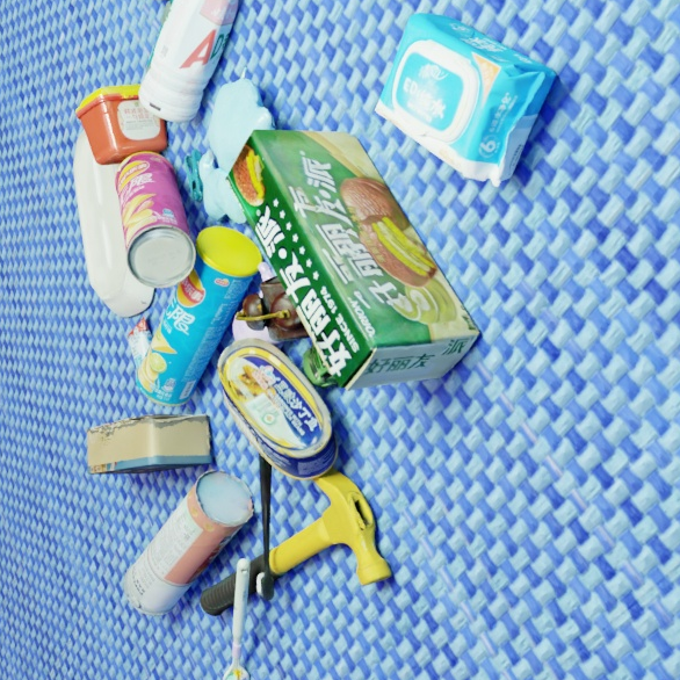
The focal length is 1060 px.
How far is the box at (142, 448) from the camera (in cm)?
122.7
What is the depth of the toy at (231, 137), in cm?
108.0
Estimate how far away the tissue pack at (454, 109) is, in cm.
81.0
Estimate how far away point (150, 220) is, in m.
1.092
